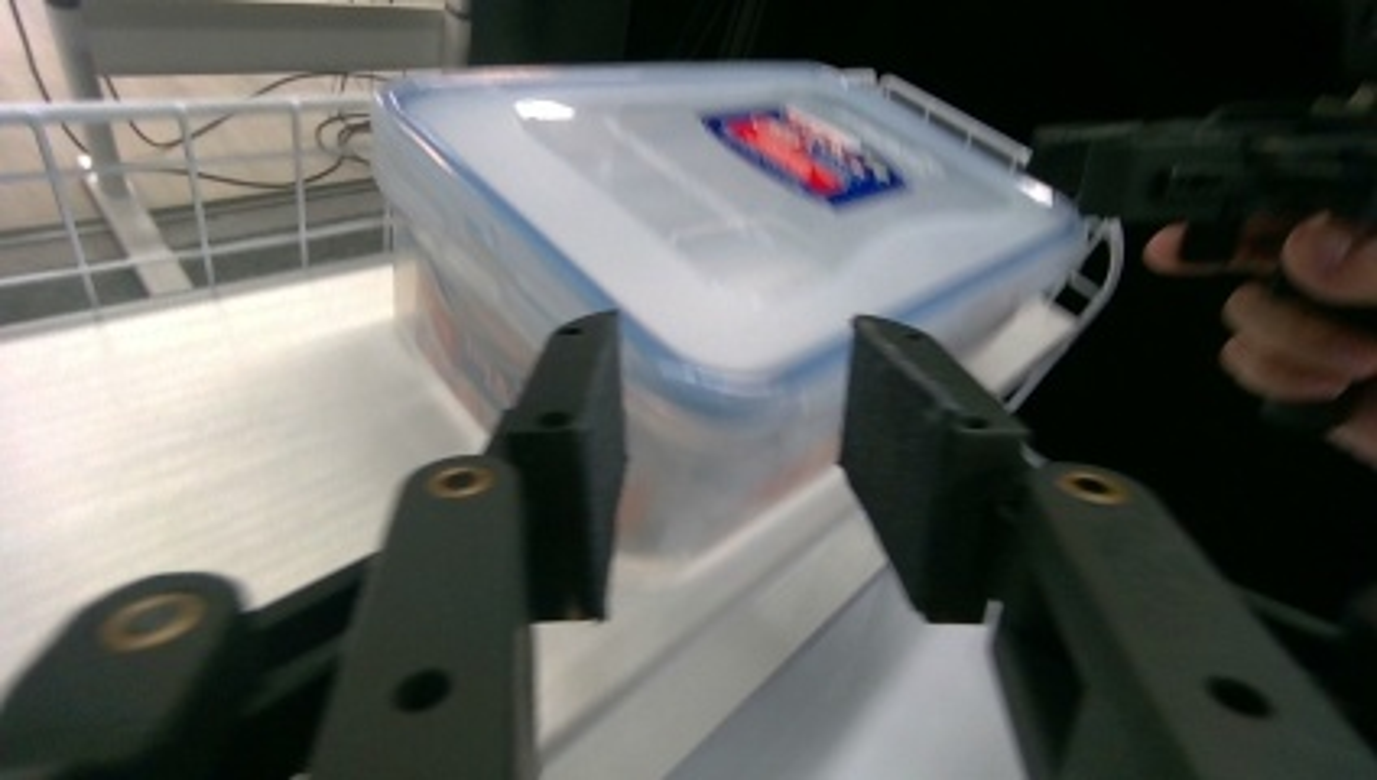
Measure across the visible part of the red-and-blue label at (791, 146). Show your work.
True span ≈ 5.1 cm
Edge pixels: (726, 114), (880, 191)
Span in the image = sqrt((880 - 726)^2 + (191 - 114)^2) = 172 px
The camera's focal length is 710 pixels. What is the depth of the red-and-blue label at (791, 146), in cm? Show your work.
Depth = focal length * true span / span in the image = 710 * 5.1 / 172 = 21.1 cm
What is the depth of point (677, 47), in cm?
153.8
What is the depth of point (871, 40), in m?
1.213
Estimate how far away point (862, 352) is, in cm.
10.7
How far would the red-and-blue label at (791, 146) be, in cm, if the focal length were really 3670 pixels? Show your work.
Depth = focal length * true span / span in the image = 3670 * 5.1 / 172 = 108.8 cm
